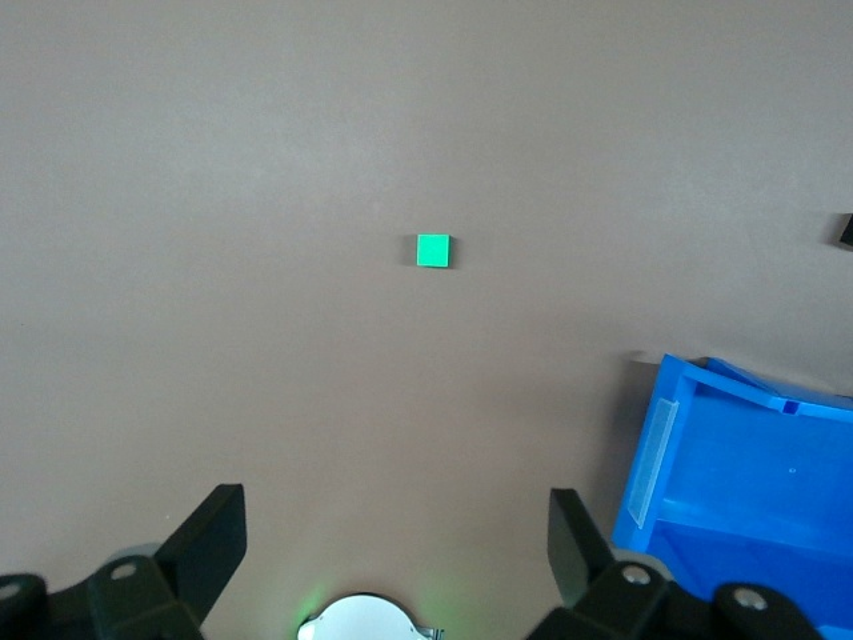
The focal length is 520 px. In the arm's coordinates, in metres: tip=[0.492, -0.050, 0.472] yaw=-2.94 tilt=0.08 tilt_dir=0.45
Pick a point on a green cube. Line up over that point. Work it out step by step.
Green cube: pixel (433, 246)
Where the gripper would land: (451, 338)
Error right in the picture ≈ -0.016 m
Error up in the picture ≈ 0.105 m
Picture right, in the arm's axes = (cos(yaw), sin(yaw)) = (cos(-2.94), sin(-2.94)) = (-0.980, -0.200)
Picture up, in the arm's axes = (-sin(yaw), cos(yaw)) = (0.200, -0.980)
Move = error right * picture right + error up * picture up = -0.016 * (-0.980, -0.200) + 0.105 * (0.200, -0.980) = (0.037, -0.100) m
Goal = tip + move = (0.492, -0.050) + (0.037, -0.100) = (0.529, -0.150) m
Length of the move = sqrt(0.037^2 + (-0.100)^2) = 0.107 m
Lined up before the move (within 0.02 m)? 0.107 >= 0.02, so no
